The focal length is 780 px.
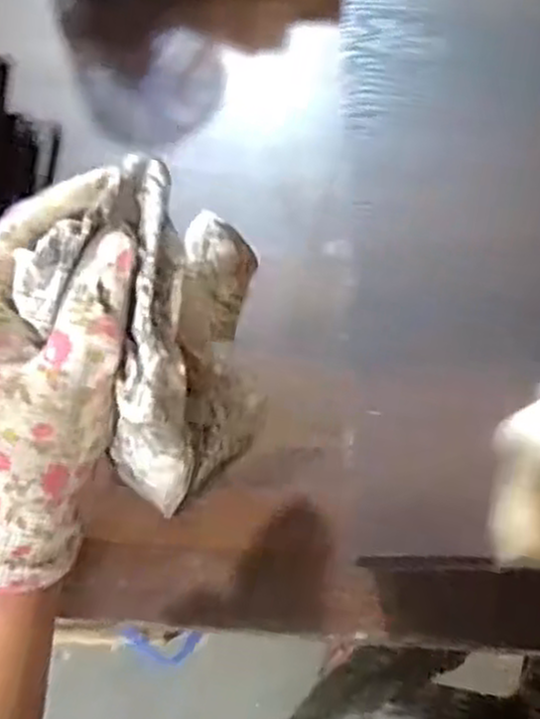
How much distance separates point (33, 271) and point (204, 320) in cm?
7.9

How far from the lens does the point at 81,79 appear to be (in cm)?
58.5

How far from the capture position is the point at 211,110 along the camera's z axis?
0.579 meters

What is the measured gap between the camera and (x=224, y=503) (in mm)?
495

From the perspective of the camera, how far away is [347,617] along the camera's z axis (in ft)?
1.562

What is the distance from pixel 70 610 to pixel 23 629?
0.597 ft

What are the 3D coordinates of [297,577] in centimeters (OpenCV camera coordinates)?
(1.9, 12.9, 48.5)

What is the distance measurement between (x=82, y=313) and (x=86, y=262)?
0.019 m

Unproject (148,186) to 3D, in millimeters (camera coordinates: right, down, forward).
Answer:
(-48, -70, 315)

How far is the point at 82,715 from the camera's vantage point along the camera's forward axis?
1.285m

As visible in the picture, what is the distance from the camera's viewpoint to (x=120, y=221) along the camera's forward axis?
30.6 cm

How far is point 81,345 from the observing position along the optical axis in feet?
0.961

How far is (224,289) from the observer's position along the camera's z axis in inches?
14.22

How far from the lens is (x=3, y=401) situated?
296mm

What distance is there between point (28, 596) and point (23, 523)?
0.032m

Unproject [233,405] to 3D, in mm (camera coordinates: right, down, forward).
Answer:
(-16, 21, 390)
